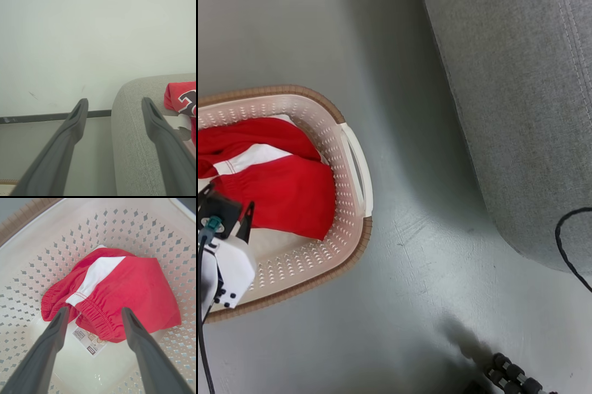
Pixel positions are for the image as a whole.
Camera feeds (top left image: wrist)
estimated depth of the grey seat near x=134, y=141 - 24.1 cm
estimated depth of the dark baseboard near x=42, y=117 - 81.8 cm
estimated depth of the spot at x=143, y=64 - 63.9 cm
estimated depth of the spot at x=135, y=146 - 23.4 cm
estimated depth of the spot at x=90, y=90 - 72.2 cm
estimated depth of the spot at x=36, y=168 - 6.1 cm
